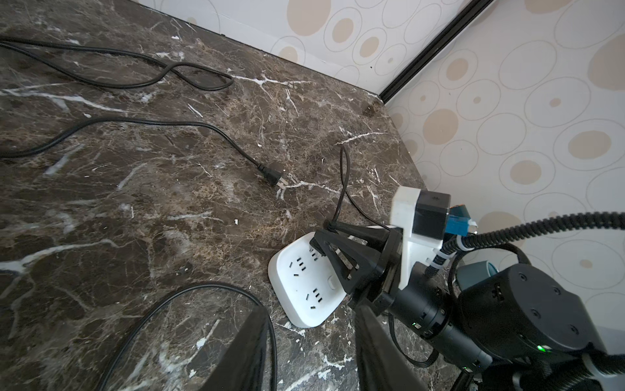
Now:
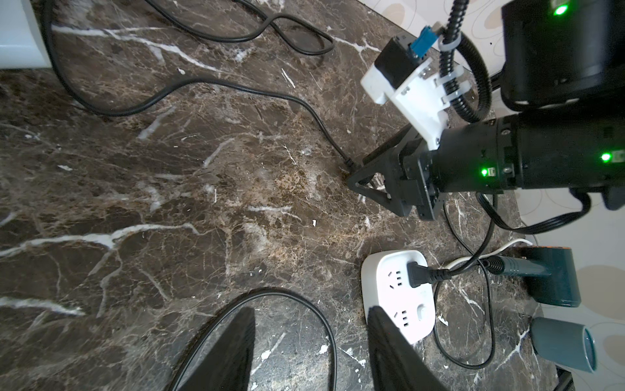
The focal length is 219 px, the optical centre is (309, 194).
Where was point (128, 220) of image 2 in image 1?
[40, 245]
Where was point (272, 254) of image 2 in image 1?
[197, 254]
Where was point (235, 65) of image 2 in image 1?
[142, 105]
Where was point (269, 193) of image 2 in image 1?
[188, 203]
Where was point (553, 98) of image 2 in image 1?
moved
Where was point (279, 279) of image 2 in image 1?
[207, 274]
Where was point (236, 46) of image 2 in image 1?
[140, 90]
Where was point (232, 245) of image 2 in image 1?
[154, 252]
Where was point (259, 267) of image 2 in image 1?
[185, 266]
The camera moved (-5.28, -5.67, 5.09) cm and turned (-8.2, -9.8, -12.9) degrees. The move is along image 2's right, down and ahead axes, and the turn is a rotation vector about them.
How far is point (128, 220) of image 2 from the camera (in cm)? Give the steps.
Same point in image 1: (40, 245)
Lens distortion: small
With the camera's turn undone = (40, 245) rotated by (8.2, 9.8, 12.9) degrees = (118, 160)
Disparity in y = 160 - 220 = -60 px
Pixels from centre = 160 - 194 = -34 px
Depth = (focal length * move down - pixels from centre * move ahead) / disparity = (219 * (-5.67) - (-34) * 5.09) / (-60) = (-1241.73 - (-173.06)) / (-60) = -1068.67 / (-60) = 17.8 cm
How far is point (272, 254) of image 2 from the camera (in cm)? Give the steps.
Same point in image 1: (197, 254)
Lens distortion: small
With the camera's turn undone = (197, 254) rotated by (8.2, 9.8, 12.9) degrees = (236, 199)
Disparity in y = 199 - 254 = -55 px
Pixels from centre = 199 - 194 = 5 px
Depth = (focal length * move down - pixels from centre * move ahead) / disparity = (219 * (-5.67) - 5 * 5.09) / (-55) = (-1241.73 - 25.45) / (-55) = -1267.18 / (-55) = 23.0 cm
